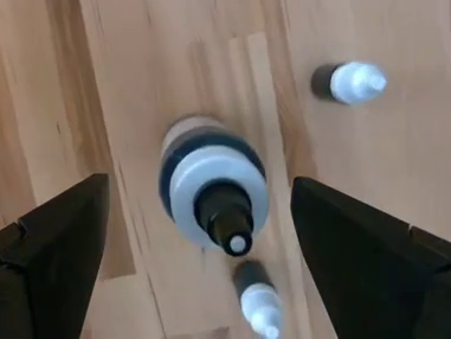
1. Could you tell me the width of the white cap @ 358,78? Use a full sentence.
The white cap @ 358,78 is approximately 2.2 cm in width.
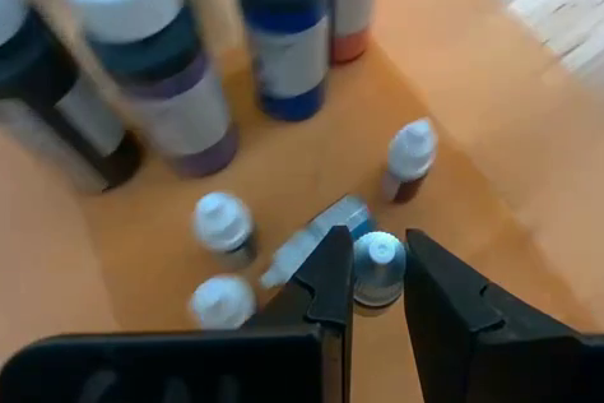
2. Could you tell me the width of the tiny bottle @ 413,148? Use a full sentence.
The tiny bottle @ 413,148 is approximately 1.6 cm in width.
